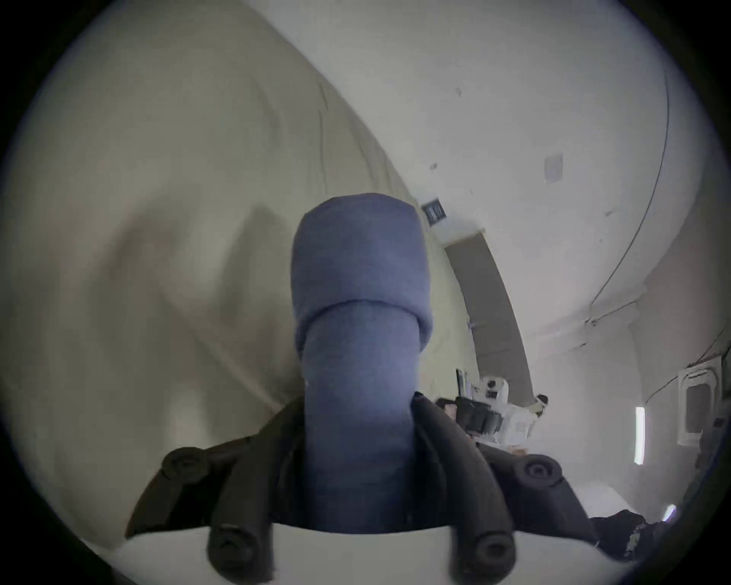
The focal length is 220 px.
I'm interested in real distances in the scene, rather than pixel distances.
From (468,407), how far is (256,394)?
0.869ft

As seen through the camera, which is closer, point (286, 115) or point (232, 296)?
point (232, 296)

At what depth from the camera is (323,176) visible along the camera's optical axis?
0.892 ft

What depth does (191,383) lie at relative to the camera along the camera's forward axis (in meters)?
0.09

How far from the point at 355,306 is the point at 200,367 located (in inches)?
3.89

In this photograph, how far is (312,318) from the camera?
0.301 ft

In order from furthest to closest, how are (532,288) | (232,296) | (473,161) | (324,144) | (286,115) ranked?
1. (532,288)
2. (473,161)
3. (324,144)
4. (286,115)
5. (232,296)

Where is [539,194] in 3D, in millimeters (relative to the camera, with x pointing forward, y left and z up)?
(1073, -1197, 687)

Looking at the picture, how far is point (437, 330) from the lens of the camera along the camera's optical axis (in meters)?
0.58

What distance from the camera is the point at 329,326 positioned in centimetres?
8.5

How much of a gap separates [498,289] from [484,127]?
902 millimetres

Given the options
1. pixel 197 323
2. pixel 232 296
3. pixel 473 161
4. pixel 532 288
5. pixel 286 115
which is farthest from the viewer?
pixel 532 288

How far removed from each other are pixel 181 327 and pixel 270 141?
0.704 feet

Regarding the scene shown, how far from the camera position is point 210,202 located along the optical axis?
0.12 meters

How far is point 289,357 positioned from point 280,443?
4.06 inches

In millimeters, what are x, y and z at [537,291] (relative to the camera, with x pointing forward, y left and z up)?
(2214, -2193, 23)

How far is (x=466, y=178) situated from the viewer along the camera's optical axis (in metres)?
1.05

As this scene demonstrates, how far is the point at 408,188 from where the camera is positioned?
1130 millimetres

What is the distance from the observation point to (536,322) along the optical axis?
8.368ft

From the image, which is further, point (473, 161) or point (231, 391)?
point (473, 161)

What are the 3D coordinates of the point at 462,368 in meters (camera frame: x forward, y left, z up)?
(0.773, -0.381, -0.297)

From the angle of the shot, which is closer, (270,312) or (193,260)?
(193,260)

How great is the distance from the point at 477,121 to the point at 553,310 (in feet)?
9.24
